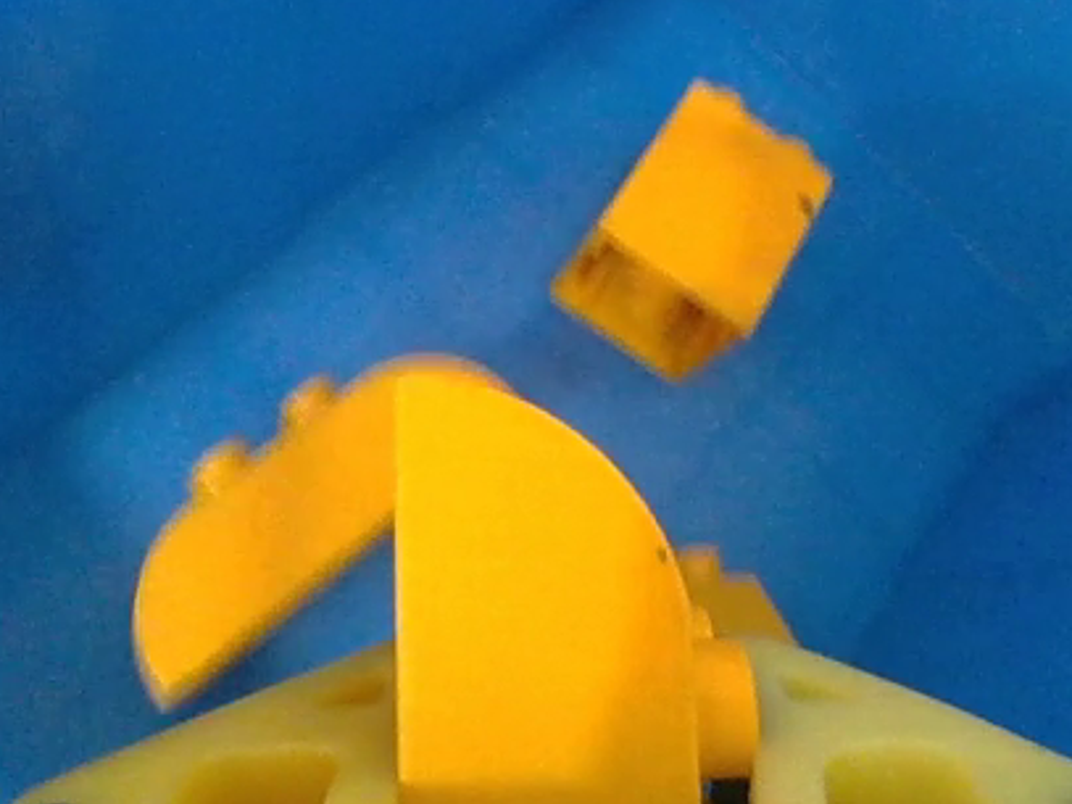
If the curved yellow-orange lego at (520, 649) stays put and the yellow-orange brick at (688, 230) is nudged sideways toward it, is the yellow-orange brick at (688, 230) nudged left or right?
left
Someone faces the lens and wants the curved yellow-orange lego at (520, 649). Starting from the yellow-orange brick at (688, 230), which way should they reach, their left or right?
right
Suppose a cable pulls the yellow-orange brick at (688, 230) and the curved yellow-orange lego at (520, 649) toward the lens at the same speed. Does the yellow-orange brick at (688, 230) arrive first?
no
